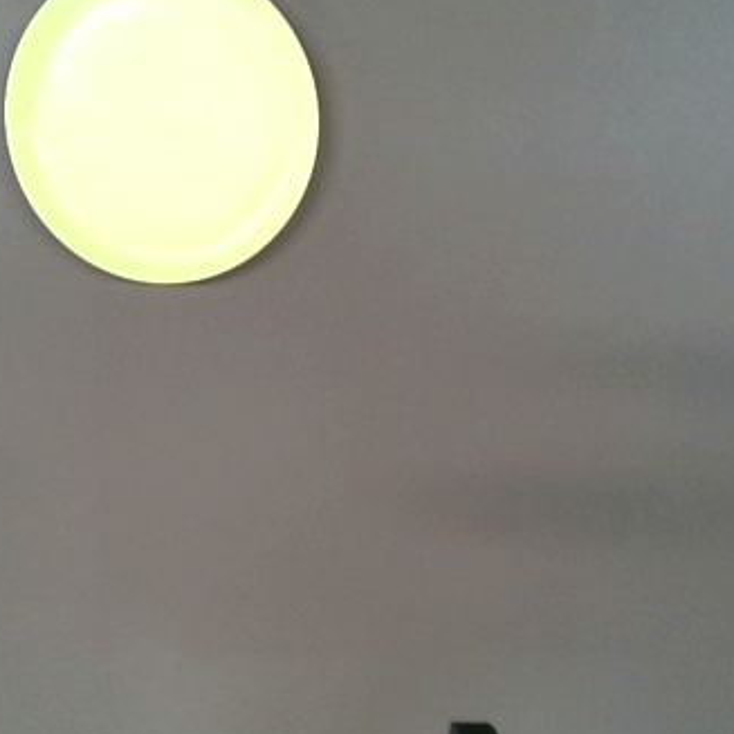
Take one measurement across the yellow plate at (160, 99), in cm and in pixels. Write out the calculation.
True size: about 18.4 cm
Opposite edges: (5, 117), (317, 117)
Apparent size = 317 - 5 = 312 px
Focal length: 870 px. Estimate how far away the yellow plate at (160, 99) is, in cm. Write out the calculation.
Depth = focal length * true size / apparent size = 870 * 18.4 / 312 = 51.3 cm
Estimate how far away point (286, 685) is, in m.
0.64
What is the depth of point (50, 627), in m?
0.64
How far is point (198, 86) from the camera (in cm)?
51.2
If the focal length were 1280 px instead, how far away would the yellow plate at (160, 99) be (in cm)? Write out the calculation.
Depth = focal length * true size / apparent size = 1280 * 18.4 / 312 = 75.5 cm
